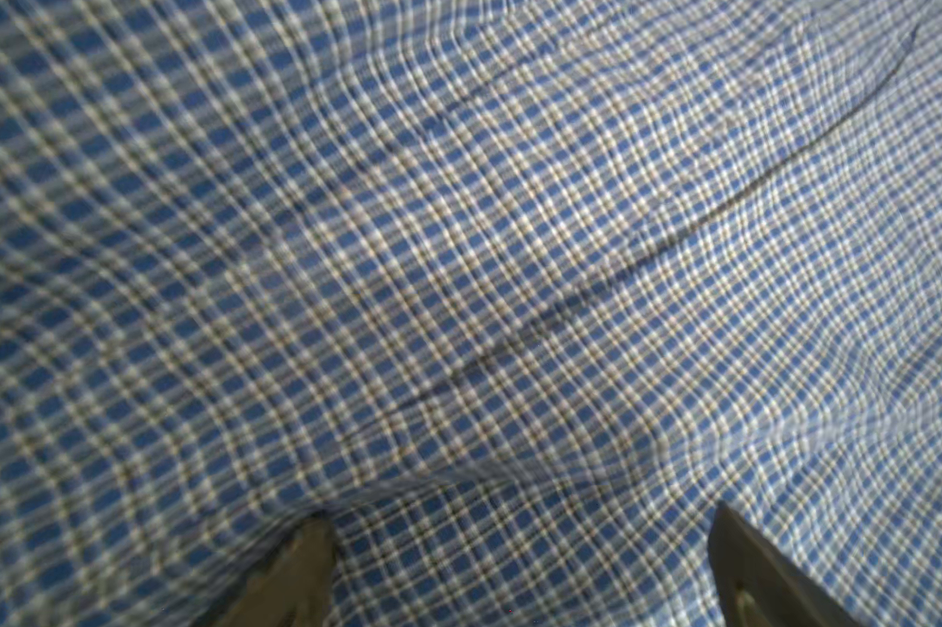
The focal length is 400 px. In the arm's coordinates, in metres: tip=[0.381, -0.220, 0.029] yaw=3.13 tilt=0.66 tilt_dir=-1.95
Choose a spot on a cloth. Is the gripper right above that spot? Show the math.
Cloth: pixel (503, 243)
Going straight down, the gripper lands at: (511, 514)
Offset right in the image ≈ -0.004 m
Offset up in the image ≈ 0.066 m
Image right, in the arm's axes = (cos(yaw), sin(yaw)) = (cos(3.13), sin(3.13)) = (-1.000, 0.012)
Image up, in the arm's axes = (-sin(yaw), cos(yaw)) = (-0.012, -1.000)
Move = offset right · image right + offset up · image up = -0.004 · (-1.000, 0.012) + 0.066 · (-0.012, -1.000) = (0.003, -0.066) m
Target = tip + move = (0.381, -0.220) + (0.003, -0.066) = (0.384, -0.286) m
Length of the move = √(0.003² + (-0.066)²) = 0.066 m
Lined up (within 0.02 m)? 0.066 ≥ 0.02, so no
